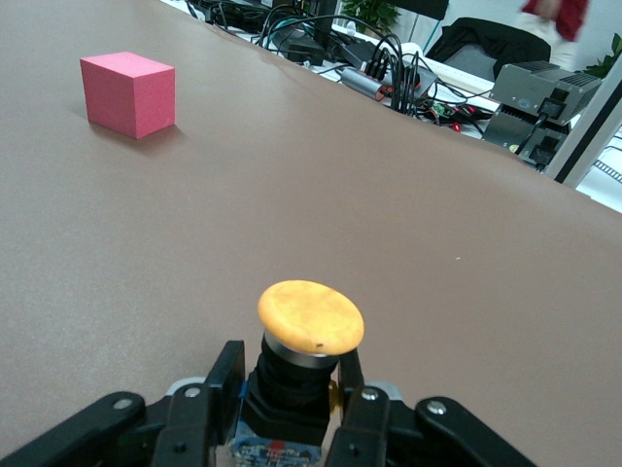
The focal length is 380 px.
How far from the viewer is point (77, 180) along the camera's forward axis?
0.29m

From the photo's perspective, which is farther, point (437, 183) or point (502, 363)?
point (437, 183)

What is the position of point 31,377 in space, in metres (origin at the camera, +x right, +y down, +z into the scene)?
(-0.128, 0.063, 0.169)

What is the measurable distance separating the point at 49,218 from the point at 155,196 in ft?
0.24

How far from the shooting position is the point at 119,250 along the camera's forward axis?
24.4 cm

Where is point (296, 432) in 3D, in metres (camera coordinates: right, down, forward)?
(-0.006, 0.070, 0.134)

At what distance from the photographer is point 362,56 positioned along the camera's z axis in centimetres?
79.9

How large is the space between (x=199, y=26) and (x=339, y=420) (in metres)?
0.92

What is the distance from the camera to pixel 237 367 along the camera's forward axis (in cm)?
14.8

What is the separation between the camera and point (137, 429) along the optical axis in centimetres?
10.6

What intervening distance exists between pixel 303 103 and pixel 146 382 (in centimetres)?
47.3

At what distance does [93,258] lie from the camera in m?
0.23

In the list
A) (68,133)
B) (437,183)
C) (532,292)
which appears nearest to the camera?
(532,292)

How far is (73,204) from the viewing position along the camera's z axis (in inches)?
10.65

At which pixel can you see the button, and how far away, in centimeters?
(311, 316), 12.5 centimeters

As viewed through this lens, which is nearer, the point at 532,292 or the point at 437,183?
the point at 532,292

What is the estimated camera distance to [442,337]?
0.24m

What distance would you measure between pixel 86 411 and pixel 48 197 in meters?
0.22
